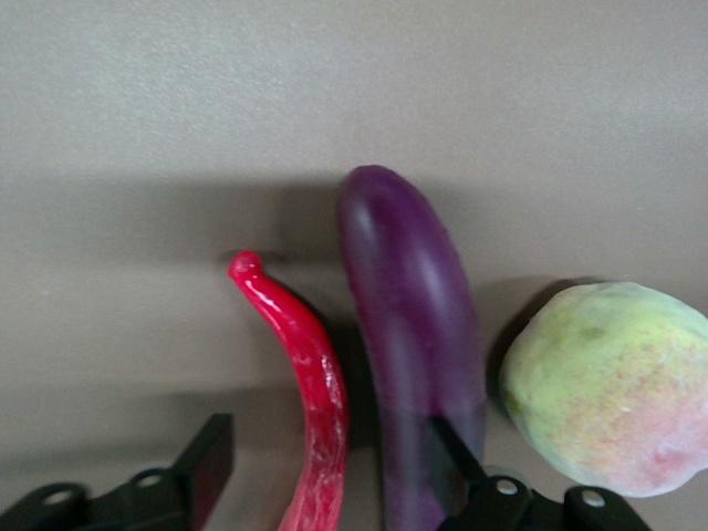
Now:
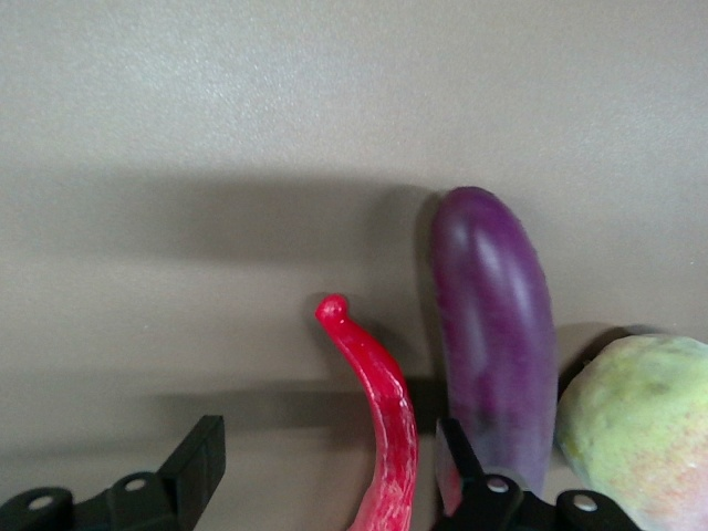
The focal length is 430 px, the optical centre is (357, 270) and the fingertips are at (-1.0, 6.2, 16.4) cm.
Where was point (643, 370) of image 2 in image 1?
[580, 316]
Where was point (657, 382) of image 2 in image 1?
[593, 327]
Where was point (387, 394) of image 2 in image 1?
[309, 355]
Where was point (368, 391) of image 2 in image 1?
[289, 351]
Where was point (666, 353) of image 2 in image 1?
[604, 297]
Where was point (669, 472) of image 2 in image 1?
[603, 419]
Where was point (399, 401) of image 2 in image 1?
[322, 362]
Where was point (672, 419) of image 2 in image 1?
[605, 363]
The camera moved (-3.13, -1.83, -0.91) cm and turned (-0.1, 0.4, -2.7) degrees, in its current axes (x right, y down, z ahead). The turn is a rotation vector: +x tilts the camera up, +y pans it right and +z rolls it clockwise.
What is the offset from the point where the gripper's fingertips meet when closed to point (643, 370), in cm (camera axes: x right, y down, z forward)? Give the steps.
Same point in image 1: (580, 316)
Lens distortion: small
With the camera's turn undone = (580, 316) rotated by (0.1, -0.4, 2.7) degrees = (574, 325)
Parallax in x = 574 - 643 = -69 px
Pixels from centre = 574 - 357 = 217 px
Depth = (focal length * move right - pixels from centre * move ahead) / parallax = (430 * (-3.13) - 217 * (-0.91)) / (-69) = (-1345.9 - (-197.47)) / (-69) = -1148.43 / (-69) = 16.6 cm
Right of the camera = (x - centre x) * depth / focal length = (643 - 357) * 16.6 / 430 = 11.0 cm
Down from the camera = (y - centre y) * depth / focal length = (370 - 270) * 16.6 / 430 = 3.9 cm
From the fingertips = (right, down, depth) - fingertips = (11.0, 3.9, 16.6) - (-1.0, 6.2, 16.4) = (12.0, -2.3, 0.2) cm
Between the fingers? no
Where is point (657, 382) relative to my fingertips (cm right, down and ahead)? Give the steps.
Same point in image 1: (593, 327)
Lens distortion: small
With the camera's turn undone = (593, 327) rotated by (0.1, -0.4, 2.7) degrees = (586, 337)
Parallax in x = 586 - 657 = -71 px
Pixels from centre = 586 - 357 = 229 px
Depth = (focal length * move right - pixels from centre * move ahead) / parallax = (430 * (-3.13) - 229 * (-0.91)) / (-71) = (-1345.9 - (-208.39)) / (-71) = -1137.51 / (-71) = 16.0 cm
Right of the camera ~ 11.3 cm
Down from the camera ~ 4.2 cm
From the fingertips = (right, down, depth) - fingertips = (11.3, 4.2, 16.0) - (-1.0, 6.2, 16.4) = (12.3, -2.0, -0.4) cm
Between the fingers? no
